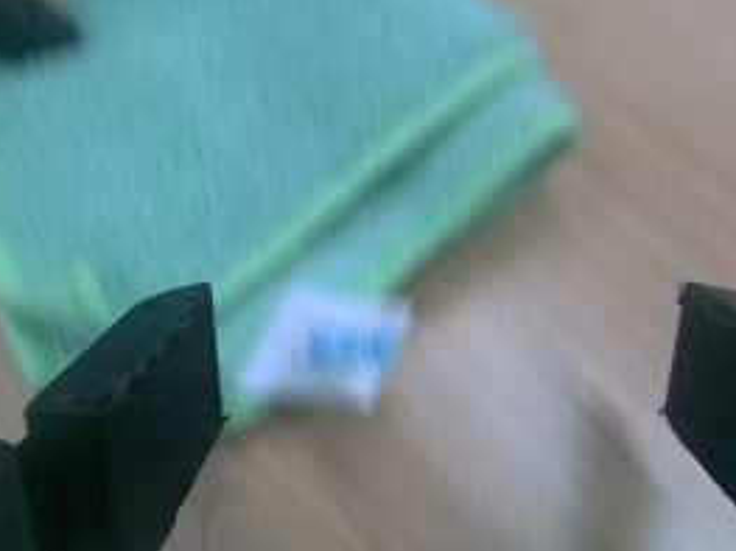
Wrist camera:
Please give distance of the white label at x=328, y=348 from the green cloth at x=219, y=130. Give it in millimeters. 66mm
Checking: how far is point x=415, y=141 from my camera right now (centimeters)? 14.0cm
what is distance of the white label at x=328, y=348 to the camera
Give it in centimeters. 12.2cm
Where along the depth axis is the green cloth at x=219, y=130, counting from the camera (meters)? 0.152m
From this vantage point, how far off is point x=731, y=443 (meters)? 0.077m
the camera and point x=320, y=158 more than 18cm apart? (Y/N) N
